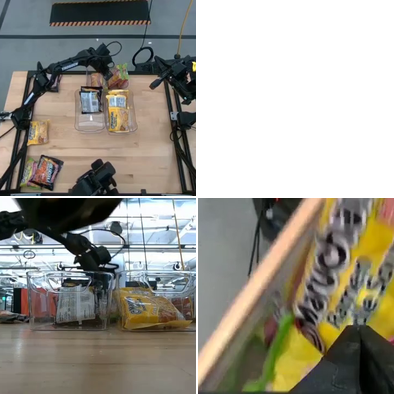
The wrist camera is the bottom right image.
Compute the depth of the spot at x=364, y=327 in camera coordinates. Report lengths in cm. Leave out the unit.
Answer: 10.0
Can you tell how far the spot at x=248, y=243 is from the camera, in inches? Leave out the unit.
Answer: 41.2
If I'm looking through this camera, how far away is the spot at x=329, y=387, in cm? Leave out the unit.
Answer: 5.9
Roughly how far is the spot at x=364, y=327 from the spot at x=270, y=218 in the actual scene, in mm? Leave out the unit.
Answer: 727
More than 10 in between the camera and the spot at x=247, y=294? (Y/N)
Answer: N
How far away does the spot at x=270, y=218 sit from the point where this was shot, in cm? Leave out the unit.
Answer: 78.1
